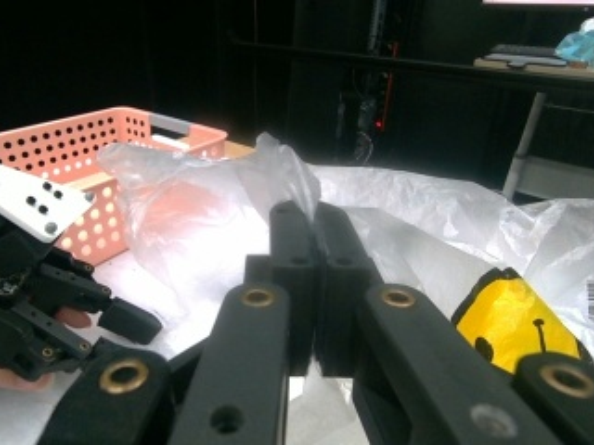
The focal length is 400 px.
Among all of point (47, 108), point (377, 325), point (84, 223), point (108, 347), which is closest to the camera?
point (377, 325)

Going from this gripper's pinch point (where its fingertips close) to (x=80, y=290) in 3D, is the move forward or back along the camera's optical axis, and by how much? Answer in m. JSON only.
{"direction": "forward", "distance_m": 0.148}

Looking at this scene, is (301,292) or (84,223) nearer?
(301,292)

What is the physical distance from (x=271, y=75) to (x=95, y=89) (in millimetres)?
624

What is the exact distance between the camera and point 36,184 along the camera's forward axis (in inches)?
8.22

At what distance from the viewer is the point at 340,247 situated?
0.089 metres

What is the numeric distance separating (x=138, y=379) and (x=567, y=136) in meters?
1.715

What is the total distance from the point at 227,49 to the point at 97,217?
4.275 feet

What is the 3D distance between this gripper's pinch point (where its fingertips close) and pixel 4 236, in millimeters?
173

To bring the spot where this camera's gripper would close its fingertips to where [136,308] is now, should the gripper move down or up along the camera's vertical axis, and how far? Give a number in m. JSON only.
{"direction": "down", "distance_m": 0.054}

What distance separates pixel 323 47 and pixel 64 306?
1.511 m

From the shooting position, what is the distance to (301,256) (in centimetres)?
8.5

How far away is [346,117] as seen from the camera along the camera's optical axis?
1.961m

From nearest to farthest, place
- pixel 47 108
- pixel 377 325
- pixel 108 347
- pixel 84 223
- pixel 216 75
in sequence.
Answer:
pixel 377 325 < pixel 108 347 < pixel 84 223 < pixel 47 108 < pixel 216 75

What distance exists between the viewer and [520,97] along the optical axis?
1532 mm

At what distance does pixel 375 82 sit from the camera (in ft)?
6.492

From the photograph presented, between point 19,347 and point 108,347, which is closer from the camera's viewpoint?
point 19,347

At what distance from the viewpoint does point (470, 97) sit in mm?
1689

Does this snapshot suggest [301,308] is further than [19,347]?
No

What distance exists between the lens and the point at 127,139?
0.556 meters

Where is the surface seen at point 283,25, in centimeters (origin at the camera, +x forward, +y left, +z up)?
(142.5, 5.1, 70.1)

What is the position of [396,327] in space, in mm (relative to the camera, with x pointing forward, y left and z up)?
(66, -16, -17)

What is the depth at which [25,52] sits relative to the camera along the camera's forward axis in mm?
1027

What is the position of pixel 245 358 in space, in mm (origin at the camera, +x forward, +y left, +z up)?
(57, 7, -19)

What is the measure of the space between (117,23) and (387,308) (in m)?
1.448

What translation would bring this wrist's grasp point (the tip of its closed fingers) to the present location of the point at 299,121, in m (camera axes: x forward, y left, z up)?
(1.474, -0.007, 0.403)
